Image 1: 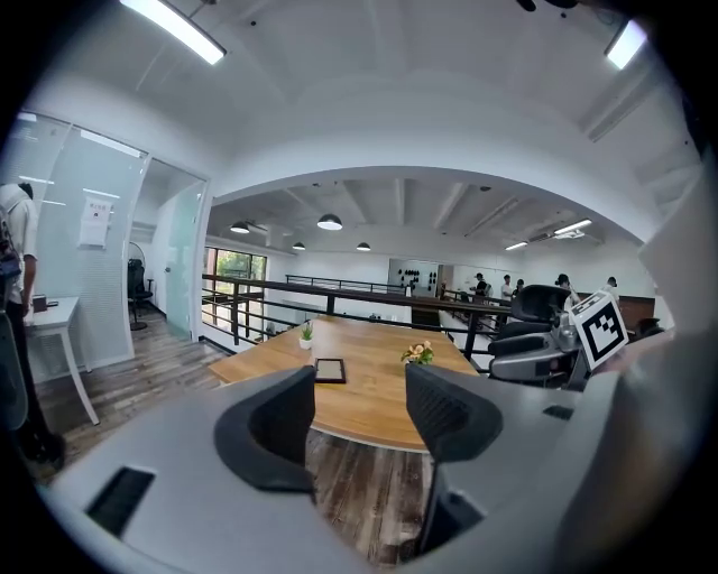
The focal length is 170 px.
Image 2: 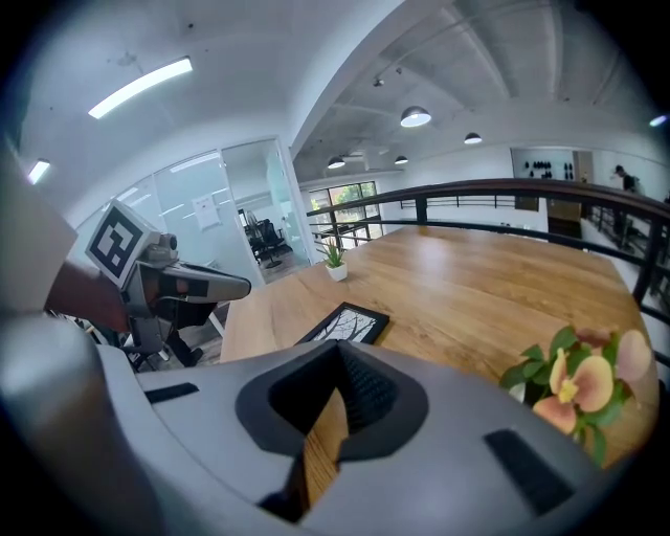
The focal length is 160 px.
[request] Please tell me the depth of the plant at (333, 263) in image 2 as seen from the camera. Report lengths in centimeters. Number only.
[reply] 46
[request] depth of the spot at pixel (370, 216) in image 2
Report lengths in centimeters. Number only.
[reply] 666
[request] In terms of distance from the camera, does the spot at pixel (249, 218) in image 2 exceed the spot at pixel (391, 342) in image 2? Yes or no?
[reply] Yes
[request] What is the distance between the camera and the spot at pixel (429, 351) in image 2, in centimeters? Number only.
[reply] 20
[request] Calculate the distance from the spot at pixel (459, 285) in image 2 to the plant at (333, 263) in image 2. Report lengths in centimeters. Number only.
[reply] 33
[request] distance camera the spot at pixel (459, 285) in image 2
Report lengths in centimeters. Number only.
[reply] 31
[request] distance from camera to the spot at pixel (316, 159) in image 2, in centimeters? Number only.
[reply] 453
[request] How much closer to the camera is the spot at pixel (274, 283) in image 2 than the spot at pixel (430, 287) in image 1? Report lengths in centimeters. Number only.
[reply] 553
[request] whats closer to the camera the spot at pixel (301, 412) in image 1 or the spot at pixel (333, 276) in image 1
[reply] spot at pixel (301, 412) in image 1
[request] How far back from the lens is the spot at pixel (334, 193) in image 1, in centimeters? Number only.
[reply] 423
